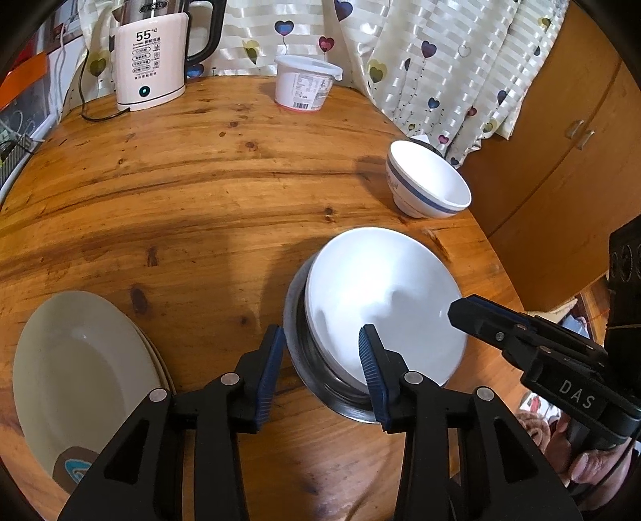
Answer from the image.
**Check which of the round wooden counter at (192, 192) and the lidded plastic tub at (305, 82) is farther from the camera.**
the lidded plastic tub

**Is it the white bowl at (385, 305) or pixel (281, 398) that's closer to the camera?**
pixel (281, 398)

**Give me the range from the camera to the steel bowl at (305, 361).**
approximately 12.5 centimeters

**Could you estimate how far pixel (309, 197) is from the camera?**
approximately 25.0 centimeters

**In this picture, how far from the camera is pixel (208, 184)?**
approximately 22.5 centimeters

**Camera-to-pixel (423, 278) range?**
approximately 16.9 centimeters

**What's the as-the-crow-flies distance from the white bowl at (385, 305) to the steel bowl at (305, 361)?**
approximately 7.7 centimeters

